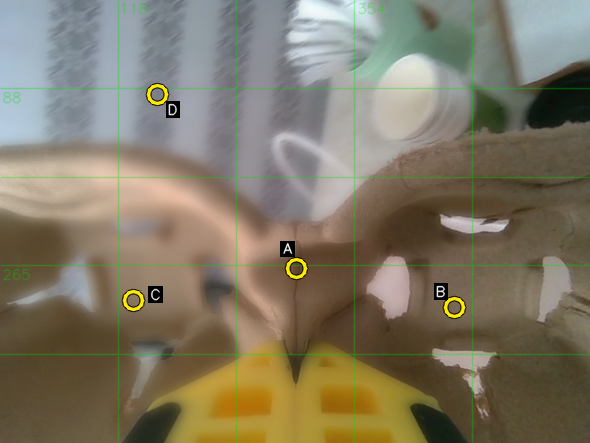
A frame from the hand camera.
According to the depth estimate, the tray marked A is 0.088 metres from the camera.
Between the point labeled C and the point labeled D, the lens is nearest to the point labeled C.
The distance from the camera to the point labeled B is 0.112 metres.
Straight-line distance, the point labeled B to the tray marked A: 0.057 metres.
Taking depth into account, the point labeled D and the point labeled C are 0.636 metres apart.
